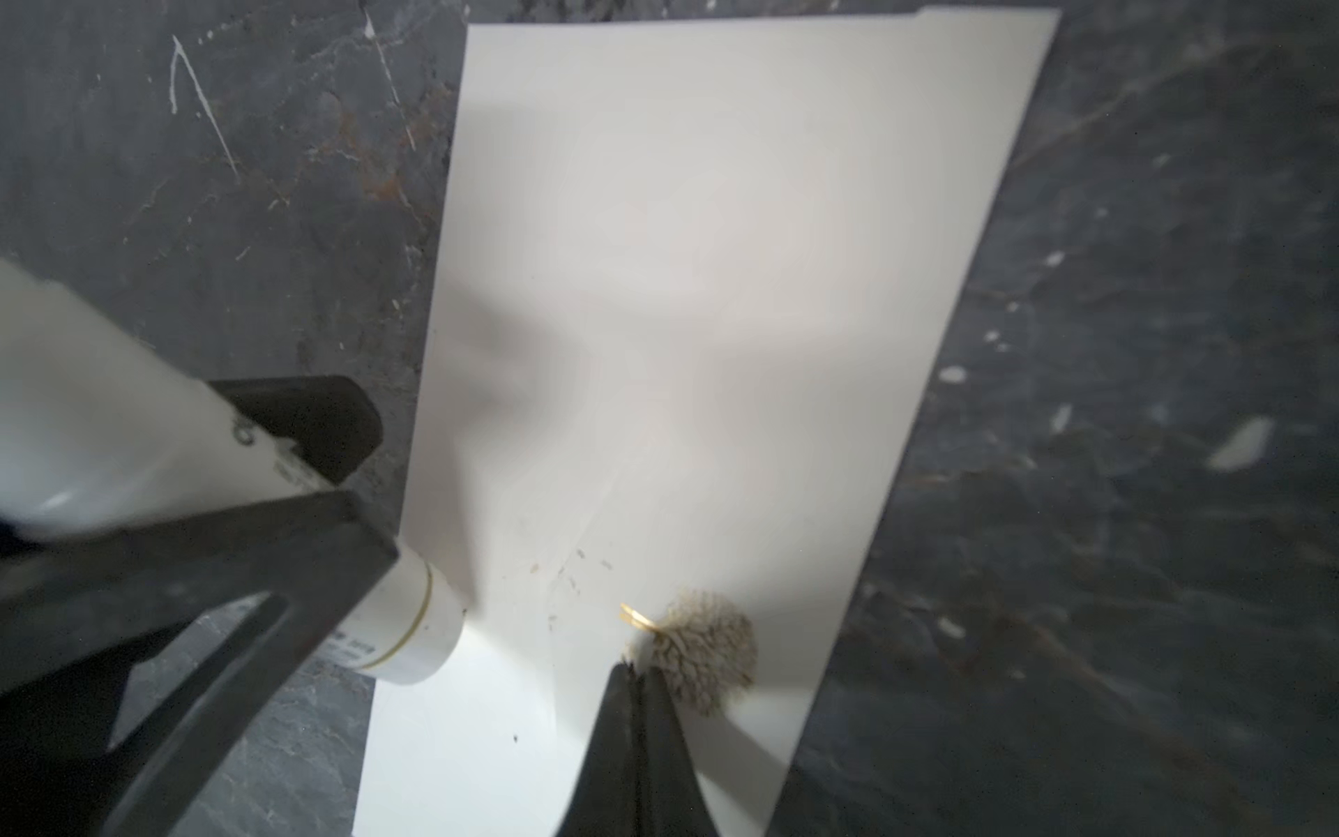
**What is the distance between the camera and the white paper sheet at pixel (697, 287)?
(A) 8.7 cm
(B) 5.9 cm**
(A)

